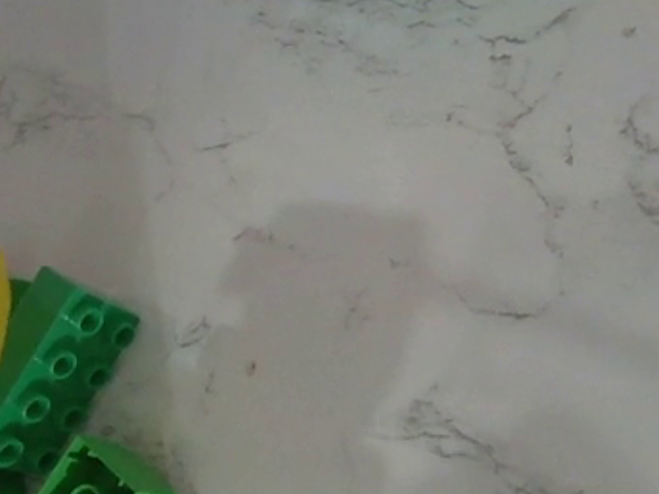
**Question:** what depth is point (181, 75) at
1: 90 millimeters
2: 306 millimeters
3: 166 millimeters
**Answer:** 2

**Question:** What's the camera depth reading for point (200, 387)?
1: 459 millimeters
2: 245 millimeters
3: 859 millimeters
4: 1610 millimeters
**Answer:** 2

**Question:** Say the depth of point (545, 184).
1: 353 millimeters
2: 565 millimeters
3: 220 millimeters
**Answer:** 3

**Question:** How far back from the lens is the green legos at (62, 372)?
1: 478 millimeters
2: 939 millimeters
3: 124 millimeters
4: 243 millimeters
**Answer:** 4

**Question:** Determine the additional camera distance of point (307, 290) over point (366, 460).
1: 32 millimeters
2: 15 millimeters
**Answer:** 1

